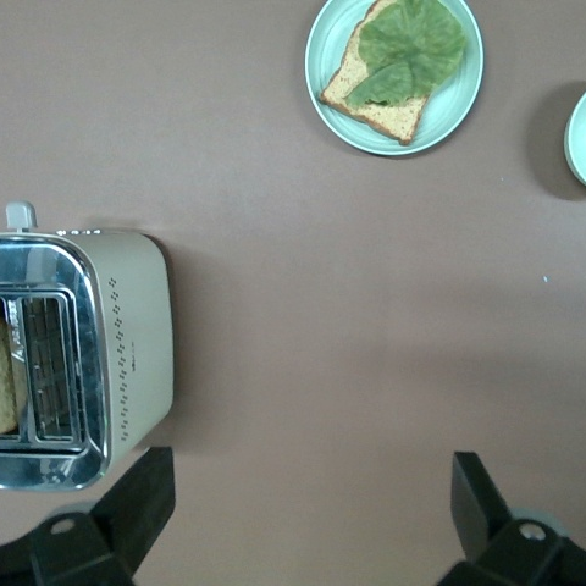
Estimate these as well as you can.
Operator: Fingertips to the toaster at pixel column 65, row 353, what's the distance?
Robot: Close to 37.1 centimeters.
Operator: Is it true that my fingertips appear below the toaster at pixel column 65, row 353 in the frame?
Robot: Yes.
